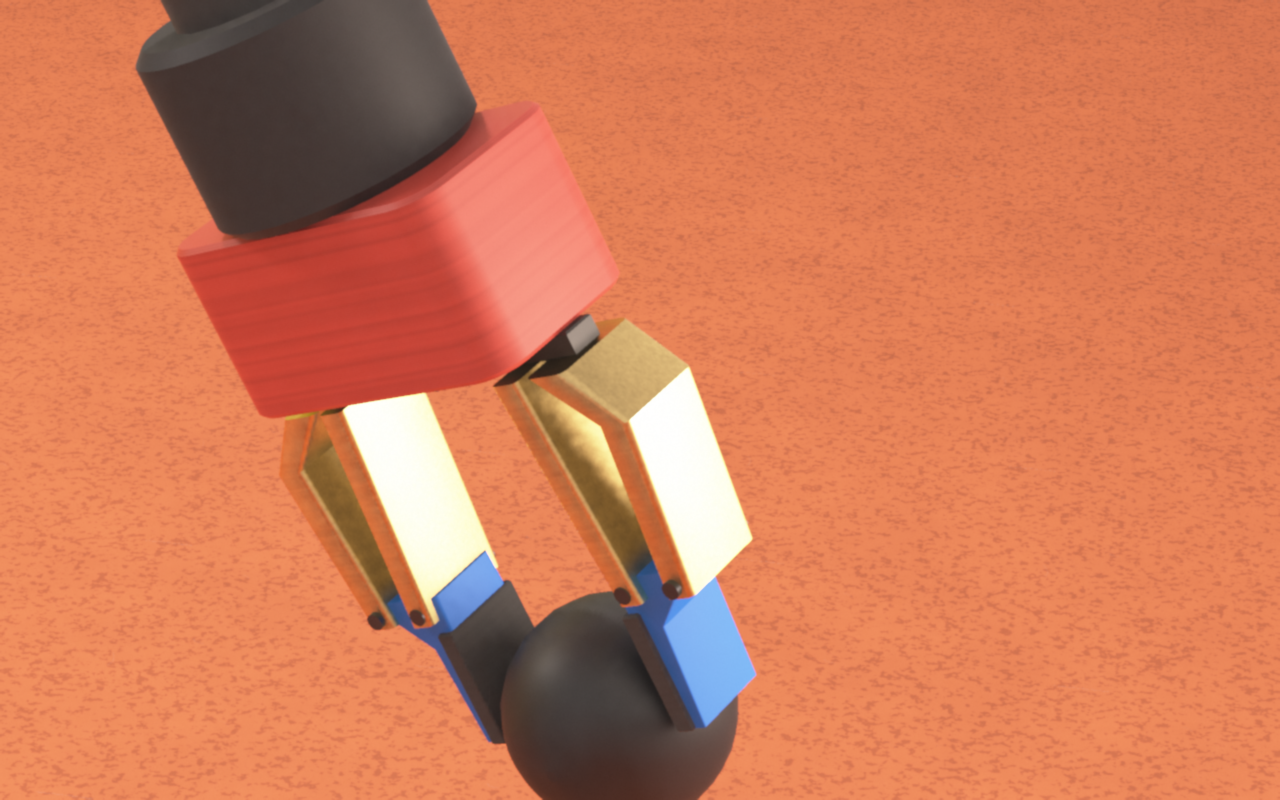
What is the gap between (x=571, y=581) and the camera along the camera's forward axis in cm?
166.6

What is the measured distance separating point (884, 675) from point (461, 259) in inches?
32.29

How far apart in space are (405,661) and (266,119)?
0.81m

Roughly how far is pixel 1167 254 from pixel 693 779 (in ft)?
4.59

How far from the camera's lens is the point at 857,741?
59.22 inches

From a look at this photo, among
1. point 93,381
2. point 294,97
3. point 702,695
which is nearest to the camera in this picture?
point 294,97

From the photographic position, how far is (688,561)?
80.2 cm

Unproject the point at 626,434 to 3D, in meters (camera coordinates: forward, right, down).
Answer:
(0.788, -0.003, 0.008)

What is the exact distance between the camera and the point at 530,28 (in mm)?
2727

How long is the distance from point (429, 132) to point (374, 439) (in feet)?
0.30

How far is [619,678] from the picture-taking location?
2.729ft

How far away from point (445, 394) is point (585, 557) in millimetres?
245

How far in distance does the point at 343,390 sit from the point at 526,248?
57 millimetres

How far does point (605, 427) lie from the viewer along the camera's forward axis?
2.593ft

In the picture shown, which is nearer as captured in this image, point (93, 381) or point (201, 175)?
point (201, 175)

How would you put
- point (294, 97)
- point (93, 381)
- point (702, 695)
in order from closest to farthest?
1. point (294, 97)
2. point (702, 695)
3. point (93, 381)

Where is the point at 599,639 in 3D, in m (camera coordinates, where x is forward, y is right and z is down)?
(0.837, -0.009, 0.056)

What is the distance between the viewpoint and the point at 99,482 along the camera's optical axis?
1776mm

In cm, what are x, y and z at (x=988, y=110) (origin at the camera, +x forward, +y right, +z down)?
(252.1, 24.4, -20.3)

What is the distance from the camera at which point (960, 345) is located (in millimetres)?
2015

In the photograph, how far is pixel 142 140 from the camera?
7.847ft

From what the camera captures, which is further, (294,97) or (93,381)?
(93,381)
